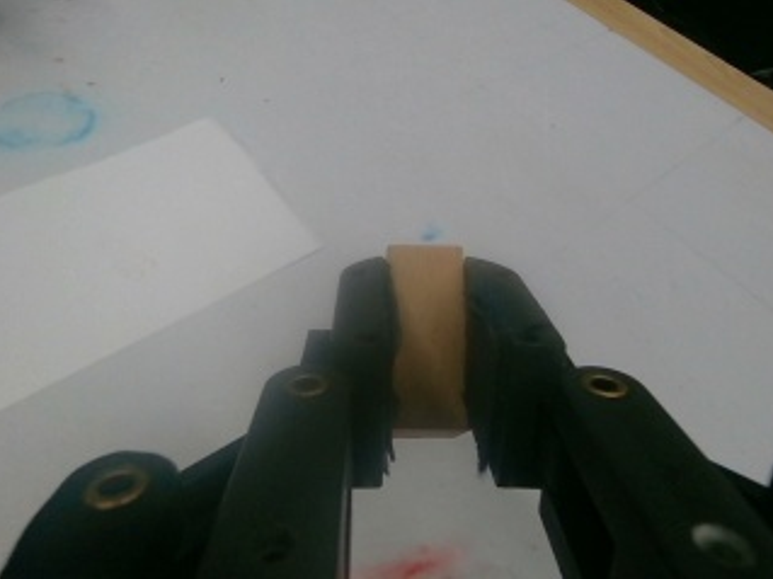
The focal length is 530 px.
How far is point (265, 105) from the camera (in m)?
0.301
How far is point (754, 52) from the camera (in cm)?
139.9
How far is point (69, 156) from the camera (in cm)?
26.0
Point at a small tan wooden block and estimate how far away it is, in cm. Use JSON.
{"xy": [427, 330], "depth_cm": 9.7}
